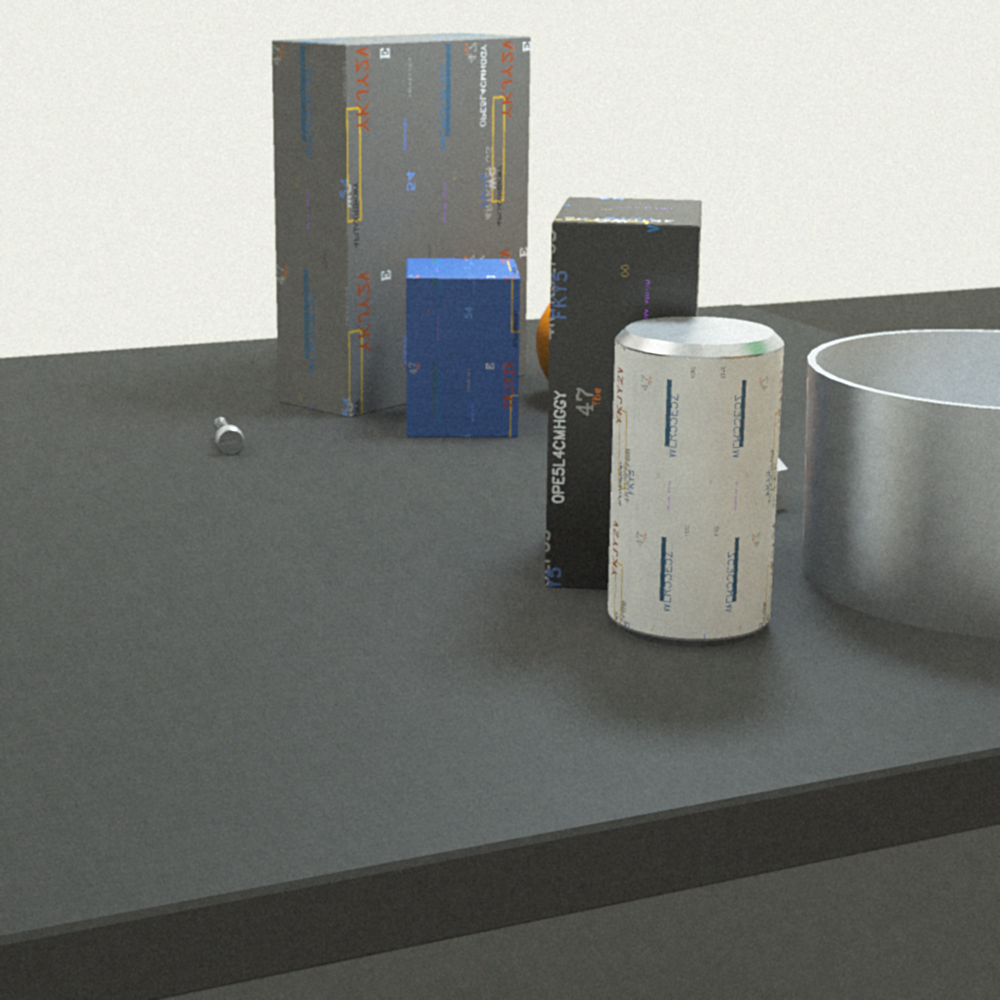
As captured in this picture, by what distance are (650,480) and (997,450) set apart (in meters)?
0.138

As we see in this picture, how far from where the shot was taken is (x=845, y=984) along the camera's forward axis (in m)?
2.203

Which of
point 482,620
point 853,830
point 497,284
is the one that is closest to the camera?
point 853,830

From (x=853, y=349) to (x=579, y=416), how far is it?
15.4 cm

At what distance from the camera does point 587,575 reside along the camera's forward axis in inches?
33.77

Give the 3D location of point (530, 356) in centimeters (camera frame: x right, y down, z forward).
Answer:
(2.1, -9.7, 134.3)

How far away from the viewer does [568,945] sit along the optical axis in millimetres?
2282

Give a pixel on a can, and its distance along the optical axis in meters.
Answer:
(694, 479), 0.768 meters

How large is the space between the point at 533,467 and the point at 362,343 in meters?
0.159

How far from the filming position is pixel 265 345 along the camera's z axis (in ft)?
4.490

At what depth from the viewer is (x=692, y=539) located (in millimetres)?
775

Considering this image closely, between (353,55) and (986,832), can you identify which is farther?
(986,832)

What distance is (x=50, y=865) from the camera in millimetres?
599

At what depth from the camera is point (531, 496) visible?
1.003 meters

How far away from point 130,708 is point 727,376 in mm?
255

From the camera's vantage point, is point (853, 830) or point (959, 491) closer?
point (853, 830)

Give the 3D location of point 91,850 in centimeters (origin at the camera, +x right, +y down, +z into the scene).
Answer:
(-12.5, 10.7, 60.9)

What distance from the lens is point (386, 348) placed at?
117.7cm
